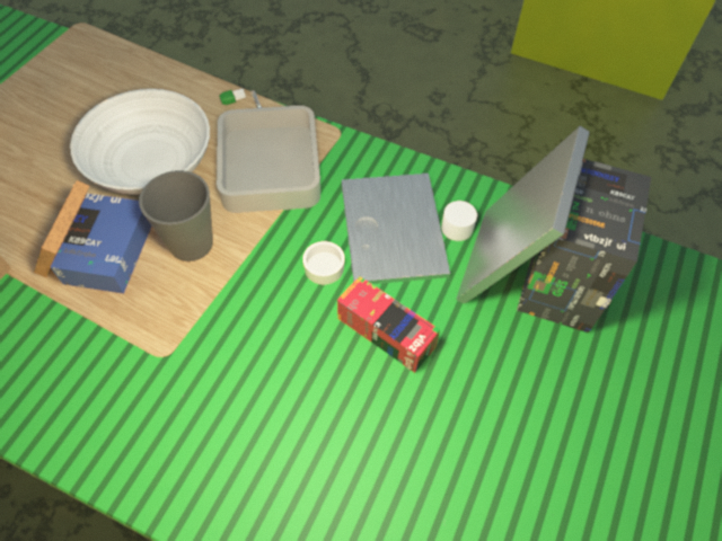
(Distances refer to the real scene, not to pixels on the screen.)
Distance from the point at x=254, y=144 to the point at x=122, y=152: 179 millimeters
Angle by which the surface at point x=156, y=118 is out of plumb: 49 deg
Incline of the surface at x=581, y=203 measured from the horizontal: 0 deg
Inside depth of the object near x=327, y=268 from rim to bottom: 18 millimeters
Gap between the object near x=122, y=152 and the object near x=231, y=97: 61 millimeters
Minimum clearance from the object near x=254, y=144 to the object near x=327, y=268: 71 millimeters
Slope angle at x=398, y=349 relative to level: 89 deg
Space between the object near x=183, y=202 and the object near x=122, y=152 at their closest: 30 millimeters
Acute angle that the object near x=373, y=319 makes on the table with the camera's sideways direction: 38 deg
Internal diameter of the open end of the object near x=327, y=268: 43 millimeters
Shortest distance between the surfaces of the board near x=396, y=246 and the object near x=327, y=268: 9 millimeters
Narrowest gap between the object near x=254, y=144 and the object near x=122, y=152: 12 millimeters
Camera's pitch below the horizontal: 58 deg
